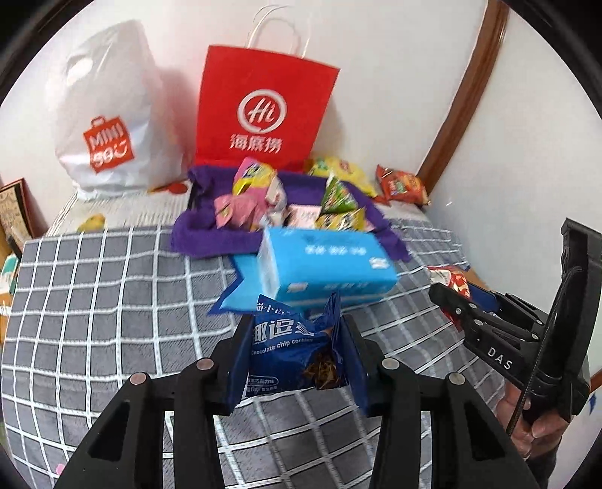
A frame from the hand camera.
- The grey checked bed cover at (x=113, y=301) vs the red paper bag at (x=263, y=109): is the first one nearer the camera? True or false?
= True
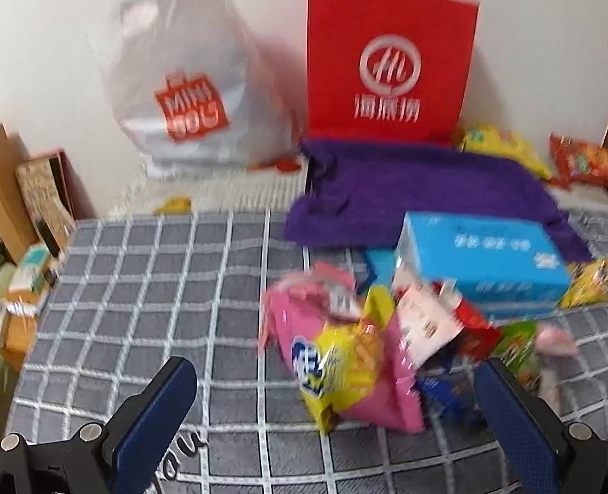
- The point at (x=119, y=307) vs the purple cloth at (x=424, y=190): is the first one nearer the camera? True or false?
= True
